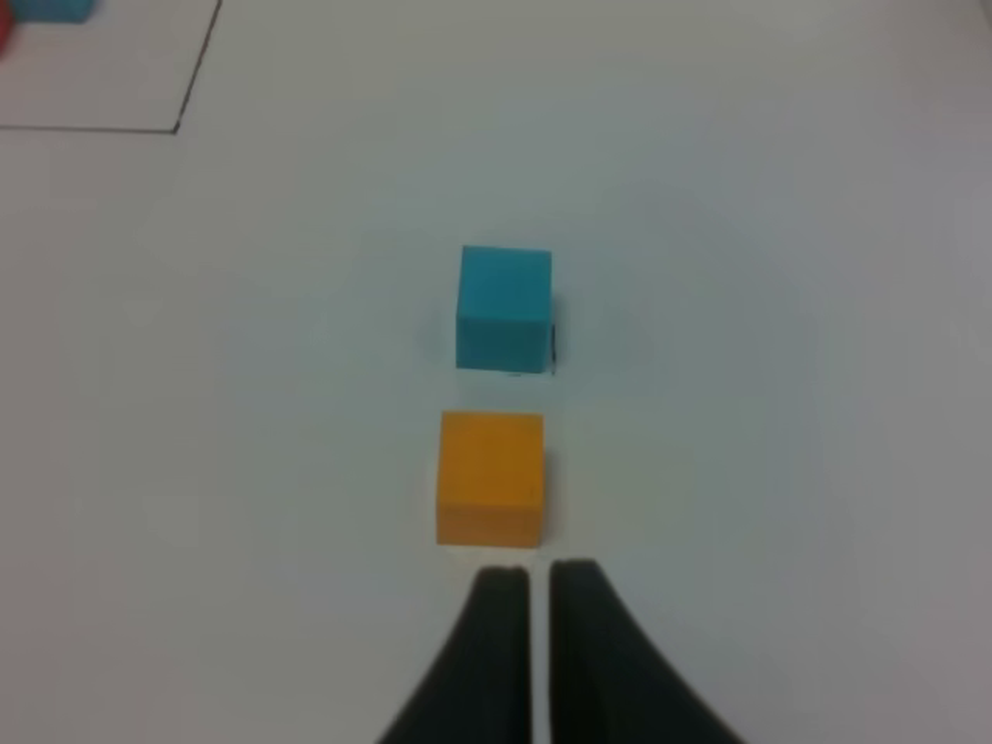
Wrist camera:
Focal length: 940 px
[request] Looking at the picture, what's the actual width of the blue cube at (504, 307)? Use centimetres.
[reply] 4.1
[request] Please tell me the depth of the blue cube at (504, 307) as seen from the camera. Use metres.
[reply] 0.405
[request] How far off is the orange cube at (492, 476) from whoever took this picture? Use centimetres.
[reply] 35.7
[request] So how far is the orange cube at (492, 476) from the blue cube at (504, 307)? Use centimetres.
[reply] 8.3
